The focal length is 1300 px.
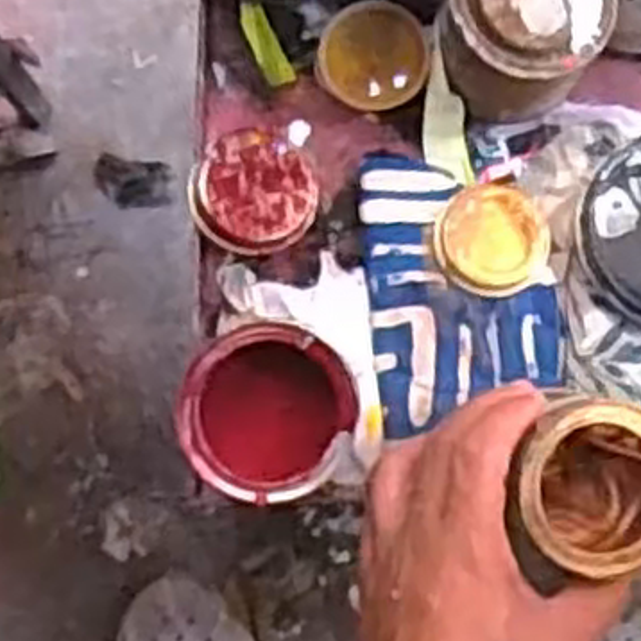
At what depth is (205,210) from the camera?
603 millimetres

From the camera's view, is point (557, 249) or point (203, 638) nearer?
point (557, 249)

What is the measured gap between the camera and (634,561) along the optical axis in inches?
19.47

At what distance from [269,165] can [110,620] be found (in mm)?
768

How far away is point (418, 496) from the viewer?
511mm

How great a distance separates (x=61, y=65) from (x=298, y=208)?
2.513ft

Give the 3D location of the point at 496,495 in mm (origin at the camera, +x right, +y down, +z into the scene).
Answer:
(66, 65, 489)

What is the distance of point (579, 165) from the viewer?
620 mm

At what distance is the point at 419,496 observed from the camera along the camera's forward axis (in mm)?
510

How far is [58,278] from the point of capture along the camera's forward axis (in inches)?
50.59

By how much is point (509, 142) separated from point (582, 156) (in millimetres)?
37

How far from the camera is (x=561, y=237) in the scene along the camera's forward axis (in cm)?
61.2

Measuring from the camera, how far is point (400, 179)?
2.026 feet

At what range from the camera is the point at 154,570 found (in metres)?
1.259

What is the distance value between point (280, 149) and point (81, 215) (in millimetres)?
705

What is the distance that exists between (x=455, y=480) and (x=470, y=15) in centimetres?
20.3

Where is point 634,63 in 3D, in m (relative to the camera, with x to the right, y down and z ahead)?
(0.158, -0.129, 0.639)

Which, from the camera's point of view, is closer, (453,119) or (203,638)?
(453,119)

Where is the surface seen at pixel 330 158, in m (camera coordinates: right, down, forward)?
(0.005, -0.079, 0.632)

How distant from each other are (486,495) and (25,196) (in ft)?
2.906

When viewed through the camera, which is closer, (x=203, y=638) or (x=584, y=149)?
(x=584, y=149)
